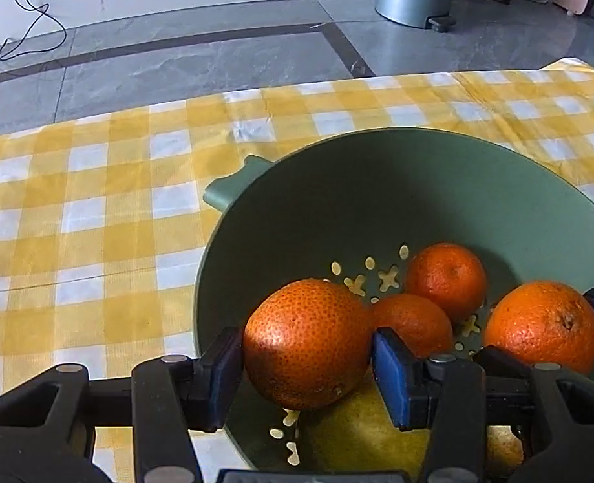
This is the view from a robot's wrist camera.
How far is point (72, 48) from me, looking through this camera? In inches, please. 49 in
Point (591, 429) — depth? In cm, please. 7 cm
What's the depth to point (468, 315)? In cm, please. 24 cm
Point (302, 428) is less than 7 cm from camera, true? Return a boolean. False
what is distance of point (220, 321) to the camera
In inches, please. 7 in
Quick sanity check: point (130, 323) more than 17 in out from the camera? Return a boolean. False
